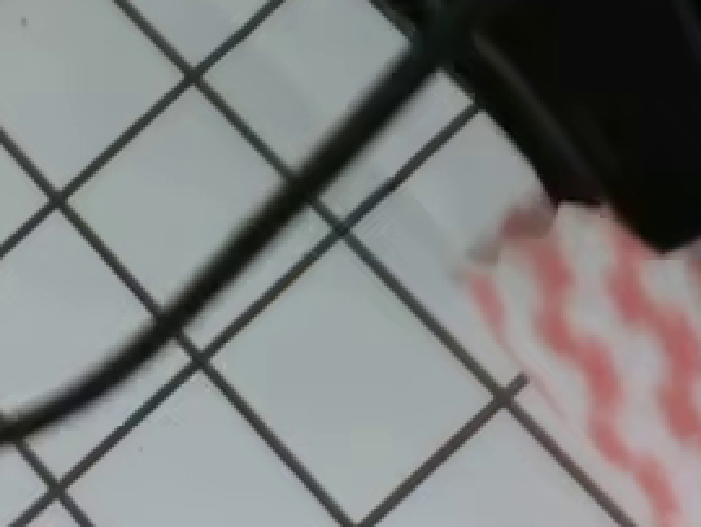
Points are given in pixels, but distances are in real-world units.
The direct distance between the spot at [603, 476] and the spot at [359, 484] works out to 0.047 meters.
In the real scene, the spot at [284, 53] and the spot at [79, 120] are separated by 0.047 meters, point to point.
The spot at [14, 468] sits 0.322 meters from the camera.
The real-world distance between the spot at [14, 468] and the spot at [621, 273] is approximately 0.128 meters.
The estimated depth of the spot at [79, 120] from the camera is 0.340 meters.
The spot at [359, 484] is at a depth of 0.314 meters.
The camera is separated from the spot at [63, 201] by 0.335 meters.
